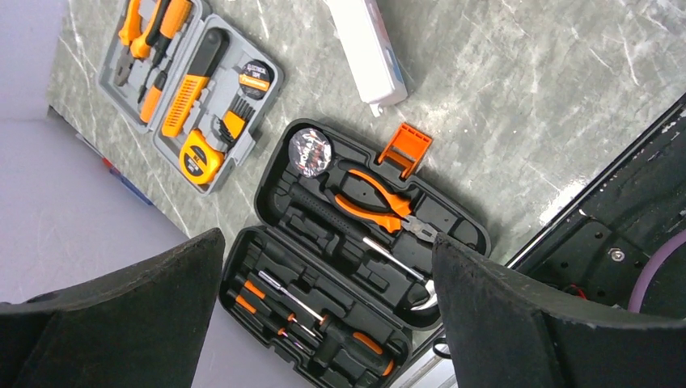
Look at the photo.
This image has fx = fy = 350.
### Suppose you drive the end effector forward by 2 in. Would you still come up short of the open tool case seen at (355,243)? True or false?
True.

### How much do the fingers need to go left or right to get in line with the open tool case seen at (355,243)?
Right: 2.1 cm.

